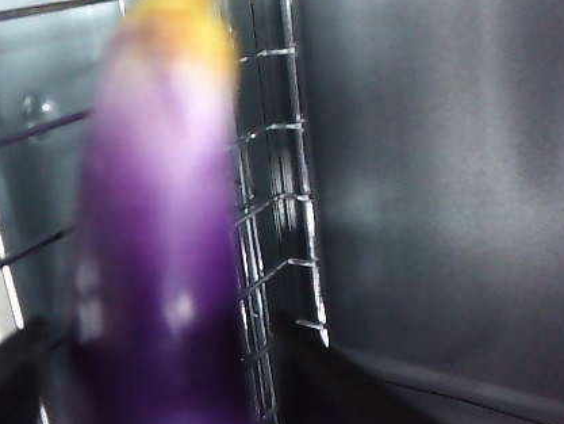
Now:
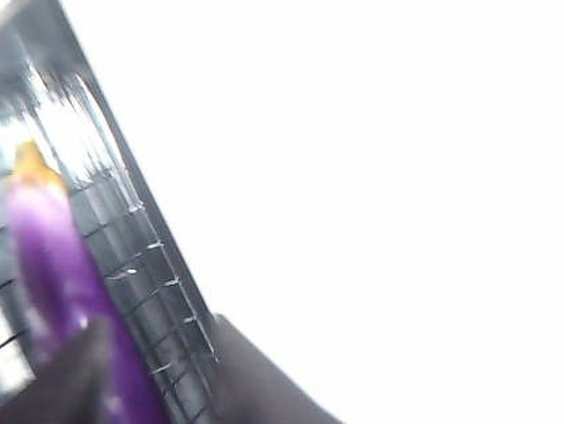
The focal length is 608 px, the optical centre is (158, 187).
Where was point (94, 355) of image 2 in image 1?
on the gripper
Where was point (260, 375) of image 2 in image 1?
on the gripper
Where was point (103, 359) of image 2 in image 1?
on the gripper
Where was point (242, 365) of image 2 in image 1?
on the gripper
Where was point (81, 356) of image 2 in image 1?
on the gripper
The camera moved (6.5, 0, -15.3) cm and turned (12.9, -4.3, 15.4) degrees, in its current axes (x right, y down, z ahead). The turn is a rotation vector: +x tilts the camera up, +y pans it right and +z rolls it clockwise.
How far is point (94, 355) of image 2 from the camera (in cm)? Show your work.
Same point in image 1: it moves with the camera, so can't triangulate
Depth ≈ 10.2 cm
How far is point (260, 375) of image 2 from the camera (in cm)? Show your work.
Same point in image 1: it moves with the camera, so can't triangulate
Depth ≈ 9.4 cm
